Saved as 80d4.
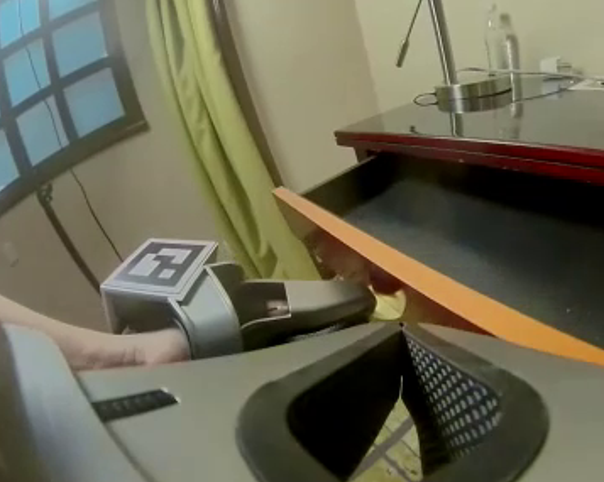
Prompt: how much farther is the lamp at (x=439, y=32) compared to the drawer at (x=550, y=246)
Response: around 19.5 centimeters

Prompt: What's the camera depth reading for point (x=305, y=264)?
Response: around 117.9 centimeters

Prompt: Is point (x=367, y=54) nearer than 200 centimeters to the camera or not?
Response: yes

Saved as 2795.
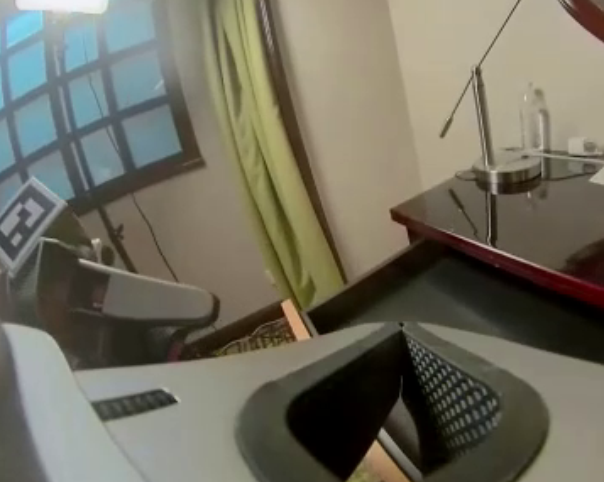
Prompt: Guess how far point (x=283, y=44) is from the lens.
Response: around 87.2 centimeters

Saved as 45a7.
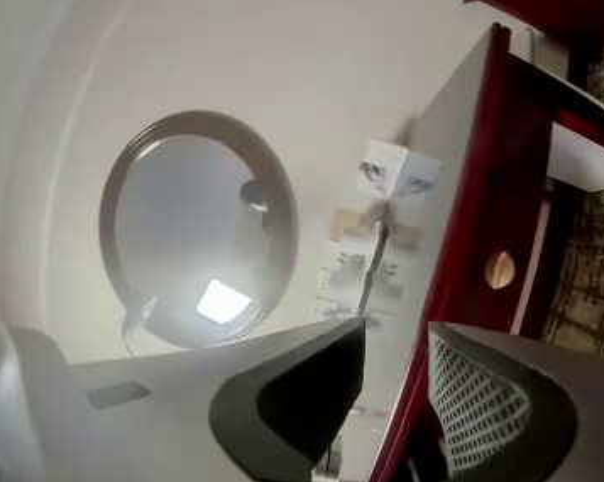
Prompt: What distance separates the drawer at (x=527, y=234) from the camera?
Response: around 22.0 centimeters

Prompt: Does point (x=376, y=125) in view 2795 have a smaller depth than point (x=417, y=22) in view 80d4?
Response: no

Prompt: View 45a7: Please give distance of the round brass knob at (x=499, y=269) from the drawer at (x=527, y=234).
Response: around 5.7 centimeters

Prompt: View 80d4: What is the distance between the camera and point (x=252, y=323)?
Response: around 16.5 centimeters

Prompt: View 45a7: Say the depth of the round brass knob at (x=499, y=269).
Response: around 22.9 centimeters

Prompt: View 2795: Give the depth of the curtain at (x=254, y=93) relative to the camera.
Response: around 96.9 centimeters

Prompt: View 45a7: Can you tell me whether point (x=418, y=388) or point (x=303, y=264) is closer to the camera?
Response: point (x=418, y=388)

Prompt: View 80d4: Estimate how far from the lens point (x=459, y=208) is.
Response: around 28.3 centimeters

